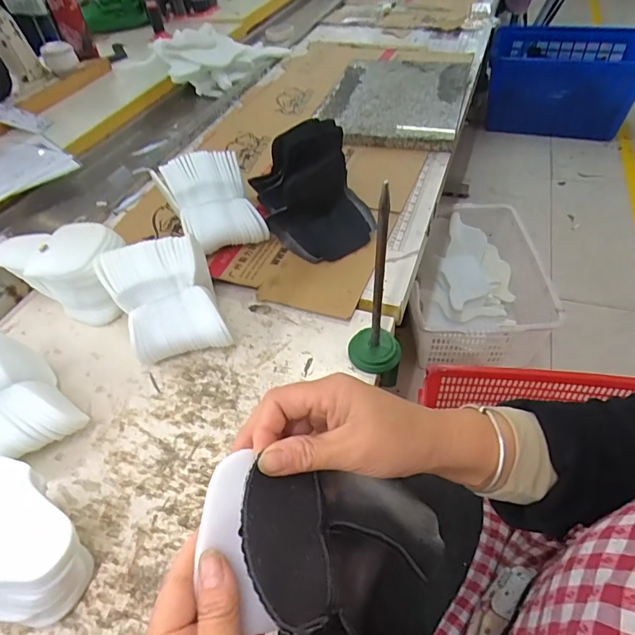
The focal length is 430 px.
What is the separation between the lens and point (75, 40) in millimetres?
1255

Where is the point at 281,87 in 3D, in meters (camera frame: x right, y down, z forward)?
(-0.092, -0.581, 1.096)

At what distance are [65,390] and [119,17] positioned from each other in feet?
4.853

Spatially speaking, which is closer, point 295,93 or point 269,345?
point 269,345

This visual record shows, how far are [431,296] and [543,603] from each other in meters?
1.170

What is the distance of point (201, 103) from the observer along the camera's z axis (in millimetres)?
1192

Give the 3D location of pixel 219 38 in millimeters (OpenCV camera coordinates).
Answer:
(-263, -752, 1170)

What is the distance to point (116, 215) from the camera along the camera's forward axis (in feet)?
2.587

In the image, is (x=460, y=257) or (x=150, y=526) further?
(x=460, y=257)

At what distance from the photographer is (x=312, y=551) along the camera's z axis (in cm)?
27.7

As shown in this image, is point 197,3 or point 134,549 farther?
point 197,3

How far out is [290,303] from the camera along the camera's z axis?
1.965 ft

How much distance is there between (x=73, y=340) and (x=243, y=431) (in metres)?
0.412

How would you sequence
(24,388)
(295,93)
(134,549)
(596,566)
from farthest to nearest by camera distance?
(295,93), (24,388), (134,549), (596,566)

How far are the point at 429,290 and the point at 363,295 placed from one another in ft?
2.694

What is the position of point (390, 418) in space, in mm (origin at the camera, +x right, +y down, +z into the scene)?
(47, 65, 279)

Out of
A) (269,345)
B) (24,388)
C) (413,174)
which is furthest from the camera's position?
(413,174)

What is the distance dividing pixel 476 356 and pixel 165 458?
1.060 m

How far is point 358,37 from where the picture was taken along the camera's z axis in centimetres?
142.2

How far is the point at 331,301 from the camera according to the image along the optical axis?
23.37 inches

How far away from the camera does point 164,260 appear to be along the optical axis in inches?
20.79

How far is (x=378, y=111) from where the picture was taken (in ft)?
3.036

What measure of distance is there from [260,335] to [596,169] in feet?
7.265
